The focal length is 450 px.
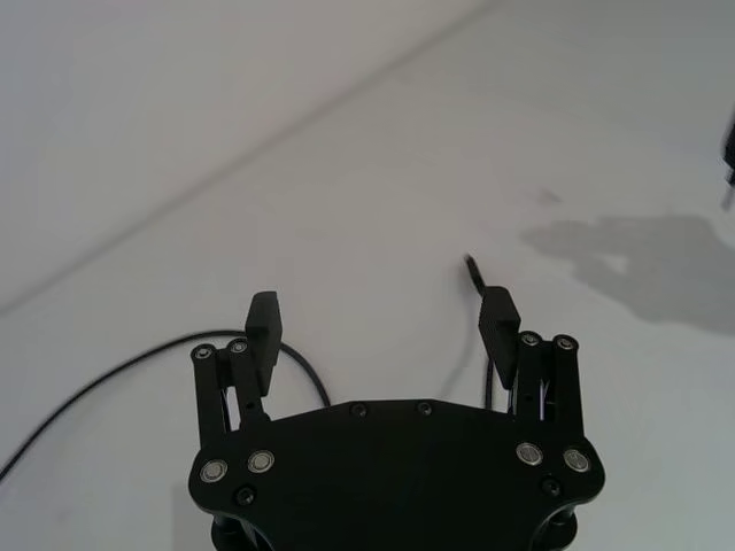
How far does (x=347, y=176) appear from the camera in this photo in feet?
1.66

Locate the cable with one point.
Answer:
[116, 372]

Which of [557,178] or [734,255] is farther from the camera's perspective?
[557,178]

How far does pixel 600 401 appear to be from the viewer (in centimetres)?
27.5

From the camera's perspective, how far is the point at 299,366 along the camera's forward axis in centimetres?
32.3

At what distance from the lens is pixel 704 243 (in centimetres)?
37.2

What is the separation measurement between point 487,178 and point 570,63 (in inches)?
14.51

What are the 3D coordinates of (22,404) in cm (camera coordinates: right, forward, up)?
(-24.9, 32.4, -9.2)

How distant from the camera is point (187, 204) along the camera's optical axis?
446 mm

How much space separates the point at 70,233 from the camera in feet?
1.20

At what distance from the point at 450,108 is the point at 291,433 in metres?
0.59

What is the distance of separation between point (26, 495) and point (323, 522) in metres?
0.30

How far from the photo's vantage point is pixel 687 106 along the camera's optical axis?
1.845 feet

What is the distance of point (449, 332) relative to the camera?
0.33 m

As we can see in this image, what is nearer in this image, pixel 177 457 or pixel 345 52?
pixel 177 457

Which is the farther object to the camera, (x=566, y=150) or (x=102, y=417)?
(x=566, y=150)

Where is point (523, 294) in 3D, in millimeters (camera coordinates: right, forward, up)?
(122, 351, -13)

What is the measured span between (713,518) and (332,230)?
34.4 centimetres
